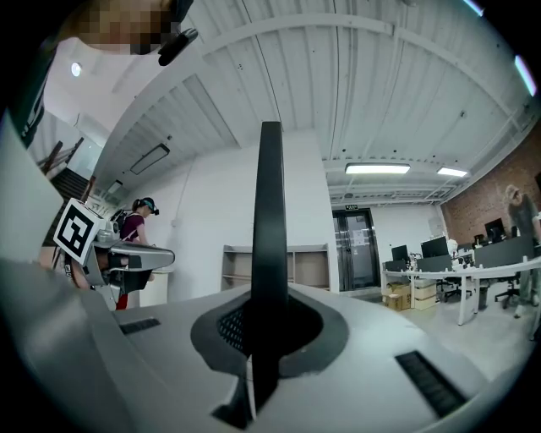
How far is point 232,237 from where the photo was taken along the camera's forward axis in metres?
1.904

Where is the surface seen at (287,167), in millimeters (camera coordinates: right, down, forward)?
(252, -849, 2098)

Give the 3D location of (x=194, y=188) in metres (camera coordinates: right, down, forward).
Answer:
(-1.716, -0.625, 2.519)

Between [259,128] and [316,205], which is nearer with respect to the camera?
[316,205]

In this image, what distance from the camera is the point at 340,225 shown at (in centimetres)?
524.7

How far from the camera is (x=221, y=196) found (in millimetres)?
2235

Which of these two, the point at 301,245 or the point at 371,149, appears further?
the point at 371,149

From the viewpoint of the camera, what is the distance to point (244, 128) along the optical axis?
2.385 metres

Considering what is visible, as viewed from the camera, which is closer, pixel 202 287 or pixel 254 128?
pixel 202 287

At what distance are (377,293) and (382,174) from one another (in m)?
4.546

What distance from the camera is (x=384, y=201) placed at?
14.829ft

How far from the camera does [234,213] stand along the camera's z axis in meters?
2.037

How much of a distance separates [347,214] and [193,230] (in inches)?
228.16

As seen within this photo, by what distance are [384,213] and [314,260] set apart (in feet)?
18.534

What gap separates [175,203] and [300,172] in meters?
2.801

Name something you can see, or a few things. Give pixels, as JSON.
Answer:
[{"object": "person", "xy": [136, 223]}]

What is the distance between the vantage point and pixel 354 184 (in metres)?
3.983

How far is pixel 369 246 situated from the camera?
15.368 ft
